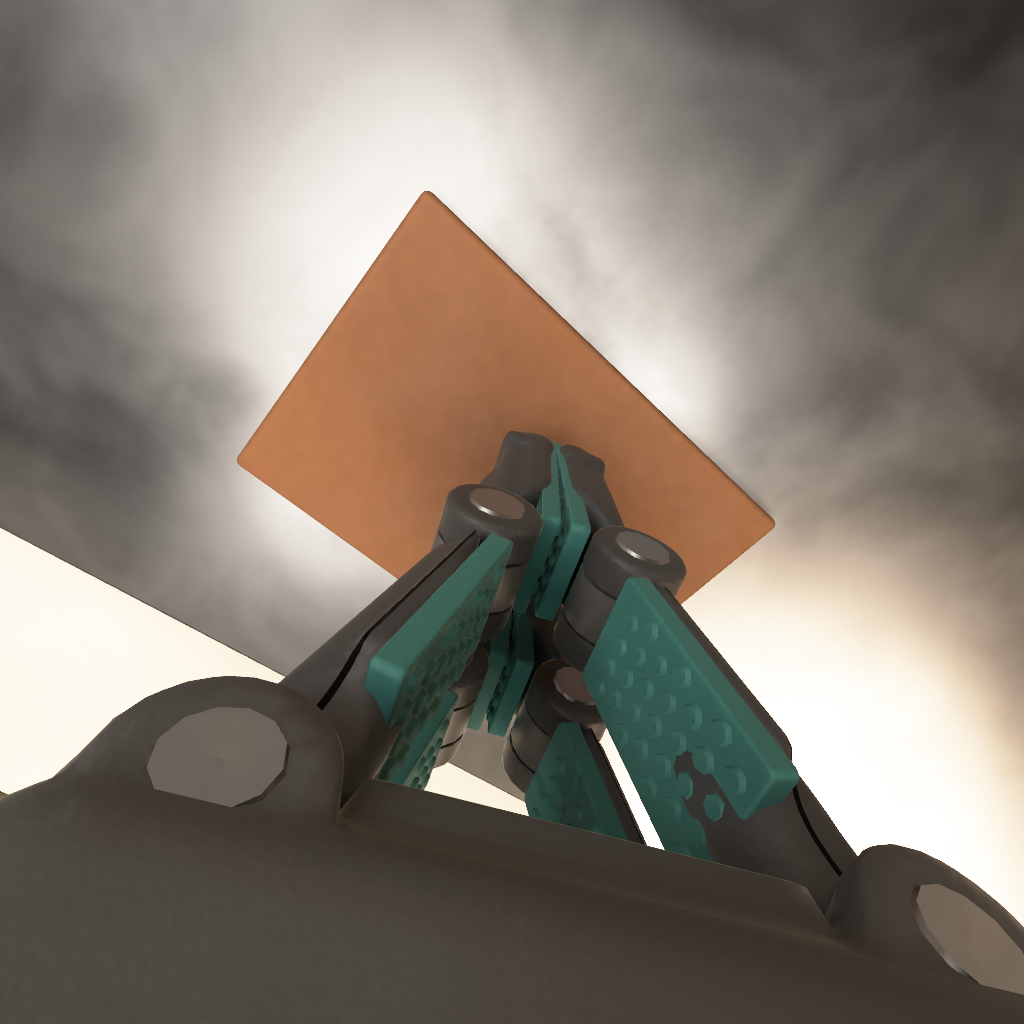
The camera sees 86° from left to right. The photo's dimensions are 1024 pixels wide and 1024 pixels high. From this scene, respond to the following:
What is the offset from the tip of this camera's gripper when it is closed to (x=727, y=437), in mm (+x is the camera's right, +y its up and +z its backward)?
(57, 32, -24)

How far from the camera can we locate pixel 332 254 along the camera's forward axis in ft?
0.447

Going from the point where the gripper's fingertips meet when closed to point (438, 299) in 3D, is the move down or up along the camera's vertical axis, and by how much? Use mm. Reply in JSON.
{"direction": "up", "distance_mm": 64}

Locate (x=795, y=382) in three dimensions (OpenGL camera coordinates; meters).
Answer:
(0.075, 0.034, -0.146)

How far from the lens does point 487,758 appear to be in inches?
8.10

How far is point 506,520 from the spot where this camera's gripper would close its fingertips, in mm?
48

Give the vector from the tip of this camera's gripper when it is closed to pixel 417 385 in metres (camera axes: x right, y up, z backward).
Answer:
(-0.027, 0.044, -0.016)

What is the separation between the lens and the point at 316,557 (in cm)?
17.2

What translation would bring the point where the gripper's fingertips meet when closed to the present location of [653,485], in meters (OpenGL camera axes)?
(0.037, 0.019, -0.026)

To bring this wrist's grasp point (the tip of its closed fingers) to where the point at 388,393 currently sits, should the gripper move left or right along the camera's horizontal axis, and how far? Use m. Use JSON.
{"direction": "left", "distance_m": 0.035}

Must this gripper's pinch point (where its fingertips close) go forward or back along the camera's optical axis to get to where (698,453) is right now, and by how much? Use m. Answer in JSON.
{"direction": "forward", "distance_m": 0.022}

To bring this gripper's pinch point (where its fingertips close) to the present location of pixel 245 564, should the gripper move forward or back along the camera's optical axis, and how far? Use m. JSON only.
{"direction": "forward", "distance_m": 0.045}

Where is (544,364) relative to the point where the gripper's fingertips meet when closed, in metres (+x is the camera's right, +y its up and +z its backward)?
(0.006, 0.049, -0.013)

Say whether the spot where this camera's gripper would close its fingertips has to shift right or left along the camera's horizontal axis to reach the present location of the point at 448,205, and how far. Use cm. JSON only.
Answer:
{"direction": "left", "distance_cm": 1.8}

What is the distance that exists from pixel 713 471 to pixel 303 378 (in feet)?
0.374

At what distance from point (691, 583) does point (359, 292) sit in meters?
0.124

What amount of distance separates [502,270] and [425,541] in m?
0.078

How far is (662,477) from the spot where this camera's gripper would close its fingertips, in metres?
0.051

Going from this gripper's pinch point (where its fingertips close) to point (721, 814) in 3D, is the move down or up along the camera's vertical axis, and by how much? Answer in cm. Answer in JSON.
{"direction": "down", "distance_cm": 2.0}

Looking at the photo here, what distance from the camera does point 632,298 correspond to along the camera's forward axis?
0.139 m
